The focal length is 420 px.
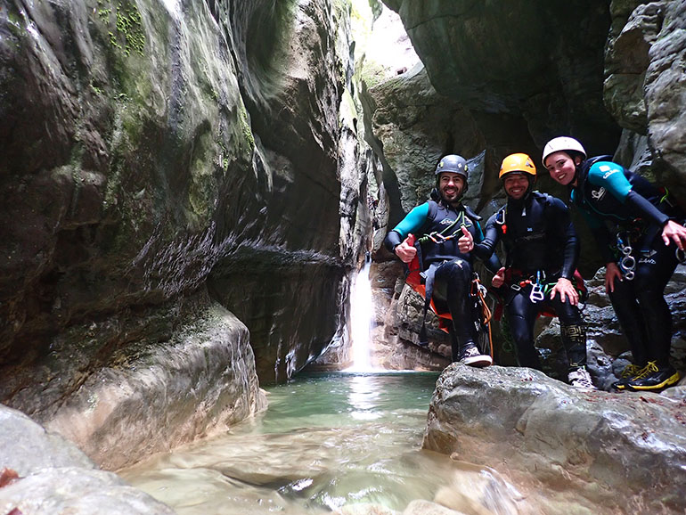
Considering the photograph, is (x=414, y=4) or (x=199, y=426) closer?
(x=199, y=426)

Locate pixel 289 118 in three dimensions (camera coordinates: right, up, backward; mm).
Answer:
(-783, 2024, -6066)

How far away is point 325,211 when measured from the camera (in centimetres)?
865

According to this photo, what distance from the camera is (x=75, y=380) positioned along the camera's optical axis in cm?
245

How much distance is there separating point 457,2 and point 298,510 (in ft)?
31.9

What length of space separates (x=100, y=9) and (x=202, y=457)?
2.79m

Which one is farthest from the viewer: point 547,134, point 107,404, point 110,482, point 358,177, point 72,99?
point 358,177

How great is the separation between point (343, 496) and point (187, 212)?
7.91ft

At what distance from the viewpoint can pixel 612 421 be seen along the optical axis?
219cm

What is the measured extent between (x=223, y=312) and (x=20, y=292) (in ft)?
8.92

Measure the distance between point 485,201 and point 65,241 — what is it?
11352mm

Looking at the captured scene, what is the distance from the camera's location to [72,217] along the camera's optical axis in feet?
7.45

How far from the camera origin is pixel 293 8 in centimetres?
624

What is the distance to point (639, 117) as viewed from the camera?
473 centimetres

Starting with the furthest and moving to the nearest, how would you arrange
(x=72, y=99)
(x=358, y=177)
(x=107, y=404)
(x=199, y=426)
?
1. (x=358, y=177)
2. (x=199, y=426)
3. (x=107, y=404)
4. (x=72, y=99)

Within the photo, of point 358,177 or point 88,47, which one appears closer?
point 88,47

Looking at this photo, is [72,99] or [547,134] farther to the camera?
[547,134]

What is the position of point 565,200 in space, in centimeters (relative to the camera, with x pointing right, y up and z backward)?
(499, 127, -938)

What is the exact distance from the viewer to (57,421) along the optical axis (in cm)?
223

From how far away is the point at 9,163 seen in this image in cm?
190

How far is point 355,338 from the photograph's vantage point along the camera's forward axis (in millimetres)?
15367

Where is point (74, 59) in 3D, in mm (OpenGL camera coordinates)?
(-1374, 1014, -2137)

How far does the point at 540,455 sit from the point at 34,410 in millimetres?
2718
